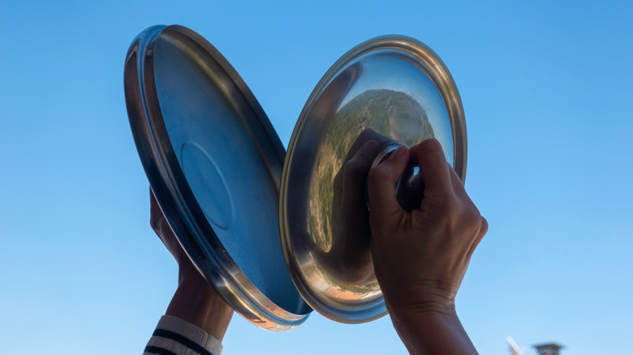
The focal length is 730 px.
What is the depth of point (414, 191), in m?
0.497
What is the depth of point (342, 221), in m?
0.512
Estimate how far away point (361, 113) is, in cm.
56.0
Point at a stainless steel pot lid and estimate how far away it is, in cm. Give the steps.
Pixel: (213, 169)
Edges: (157, 26), (278, 330)
Span in pixels = √((278 − 157)² + (330 − 26)²) = 327 px
Physical span ≈ 25.5 cm
Distance = focal length × physical span / span in pixels = 730 × 25.5 / 327 = 56.9 cm
